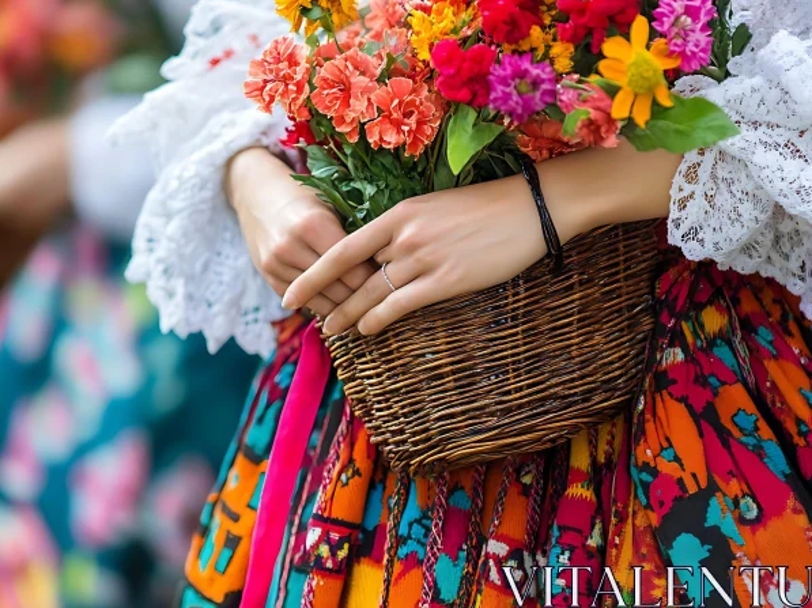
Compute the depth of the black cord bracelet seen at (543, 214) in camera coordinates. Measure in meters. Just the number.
0.977
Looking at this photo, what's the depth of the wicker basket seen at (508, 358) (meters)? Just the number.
0.979
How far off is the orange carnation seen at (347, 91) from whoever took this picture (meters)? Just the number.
0.966
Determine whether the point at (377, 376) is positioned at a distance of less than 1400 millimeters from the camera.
Yes
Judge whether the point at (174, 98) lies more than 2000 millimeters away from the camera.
No
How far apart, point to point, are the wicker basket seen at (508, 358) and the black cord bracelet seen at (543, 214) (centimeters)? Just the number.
9.3
